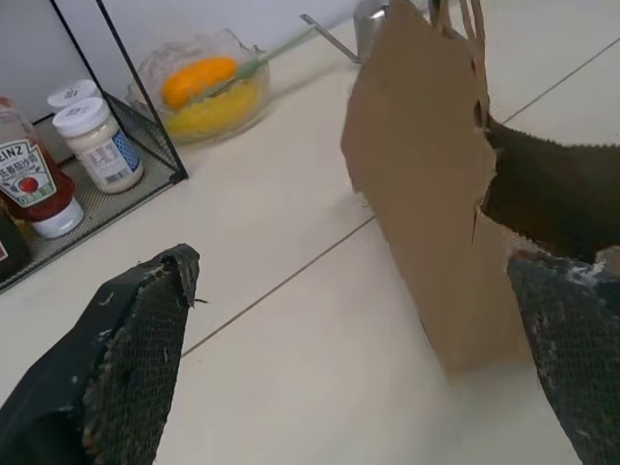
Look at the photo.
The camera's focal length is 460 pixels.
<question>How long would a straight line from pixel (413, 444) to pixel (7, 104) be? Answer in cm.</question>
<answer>about 45.8 cm</answer>
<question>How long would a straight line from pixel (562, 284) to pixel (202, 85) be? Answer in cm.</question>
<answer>about 57.3 cm</answer>
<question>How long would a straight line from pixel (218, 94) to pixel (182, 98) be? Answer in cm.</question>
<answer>about 6.5 cm</answer>
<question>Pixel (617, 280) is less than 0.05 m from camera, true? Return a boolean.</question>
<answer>false</answer>
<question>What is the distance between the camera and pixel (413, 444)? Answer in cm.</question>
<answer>about 26.1 cm</answer>
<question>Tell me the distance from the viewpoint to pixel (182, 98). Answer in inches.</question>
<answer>about 23.3 in</answer>
